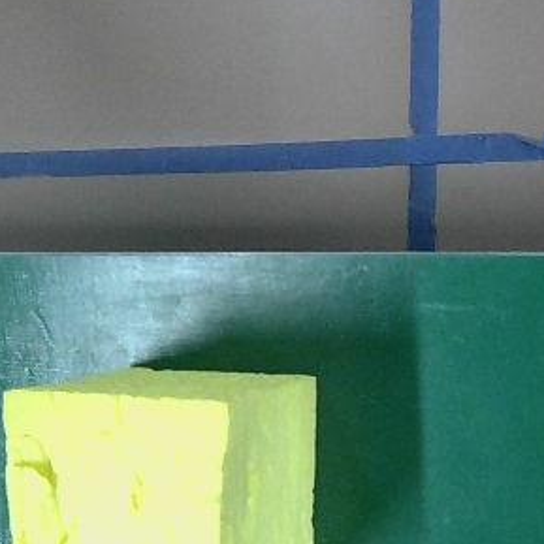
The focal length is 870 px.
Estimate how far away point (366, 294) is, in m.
0.244
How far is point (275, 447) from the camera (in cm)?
22.5
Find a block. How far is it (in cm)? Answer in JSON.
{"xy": [160, 484], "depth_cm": 20.5}
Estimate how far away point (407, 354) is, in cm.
24.2
